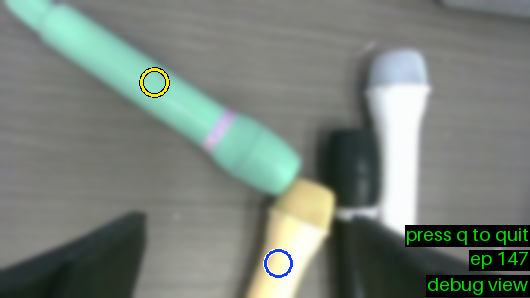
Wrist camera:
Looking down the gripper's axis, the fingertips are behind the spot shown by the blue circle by 3.4 cm.
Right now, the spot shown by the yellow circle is 13.9 cm from the gripper tips.
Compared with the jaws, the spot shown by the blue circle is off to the right.
